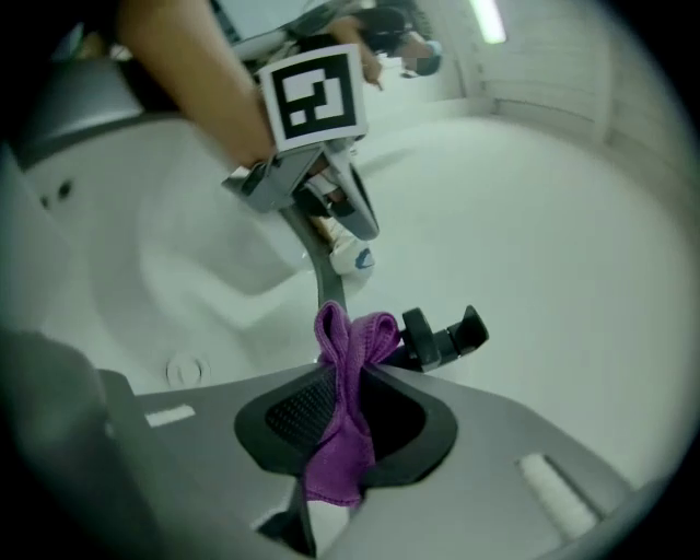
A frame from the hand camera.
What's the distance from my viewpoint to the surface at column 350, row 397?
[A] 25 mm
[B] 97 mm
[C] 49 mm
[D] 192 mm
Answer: [B] 97 mm
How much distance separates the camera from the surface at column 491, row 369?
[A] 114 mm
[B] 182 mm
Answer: [B] 182 mm
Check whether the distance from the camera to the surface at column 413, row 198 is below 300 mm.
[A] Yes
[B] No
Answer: [B] No
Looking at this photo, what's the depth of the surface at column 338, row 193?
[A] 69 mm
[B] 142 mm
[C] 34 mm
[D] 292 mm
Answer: [B] 142 mm
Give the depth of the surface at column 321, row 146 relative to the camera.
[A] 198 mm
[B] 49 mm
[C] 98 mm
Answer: [C] 98 mm
